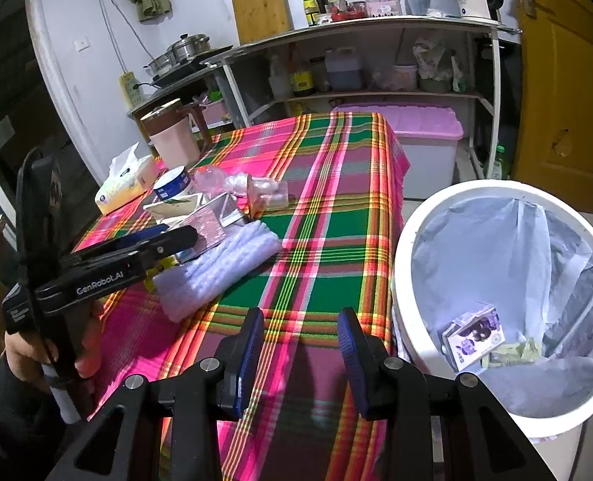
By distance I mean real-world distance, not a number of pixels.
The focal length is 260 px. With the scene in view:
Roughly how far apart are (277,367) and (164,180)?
10.22 inches

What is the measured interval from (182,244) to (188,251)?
0.051ft

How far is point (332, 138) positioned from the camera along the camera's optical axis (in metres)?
0.373

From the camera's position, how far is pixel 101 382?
163 millimetres

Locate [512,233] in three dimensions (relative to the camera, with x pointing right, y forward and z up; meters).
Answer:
(0.239, 0.210, 0.012)

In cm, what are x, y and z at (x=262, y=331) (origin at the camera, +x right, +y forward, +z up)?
(-1.6, 11.2, -4.2)

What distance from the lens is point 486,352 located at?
0.211 m

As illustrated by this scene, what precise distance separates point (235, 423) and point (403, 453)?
0.126 m

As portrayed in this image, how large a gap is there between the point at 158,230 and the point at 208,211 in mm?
62

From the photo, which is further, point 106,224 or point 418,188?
point 418,188

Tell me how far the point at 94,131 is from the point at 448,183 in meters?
1.721

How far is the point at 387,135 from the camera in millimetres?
359

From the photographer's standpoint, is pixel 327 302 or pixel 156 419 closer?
pixel 156 419

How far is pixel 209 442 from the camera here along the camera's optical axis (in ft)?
0.148

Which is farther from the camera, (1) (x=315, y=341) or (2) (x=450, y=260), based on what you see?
(2) (x=450, y=260)

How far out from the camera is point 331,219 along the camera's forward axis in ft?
0.783

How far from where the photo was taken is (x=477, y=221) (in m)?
0.222

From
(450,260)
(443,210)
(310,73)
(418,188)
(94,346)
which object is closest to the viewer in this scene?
(94,346)

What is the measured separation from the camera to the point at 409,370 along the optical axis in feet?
0.231

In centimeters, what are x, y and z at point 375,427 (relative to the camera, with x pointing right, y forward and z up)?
(4.4, 11.1, -10.5)

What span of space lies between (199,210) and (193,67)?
3.546 feet

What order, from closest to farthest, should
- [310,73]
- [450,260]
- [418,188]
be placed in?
1. [450,260]
2. [418,188]
3. [310,73]

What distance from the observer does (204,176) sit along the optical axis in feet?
1.033
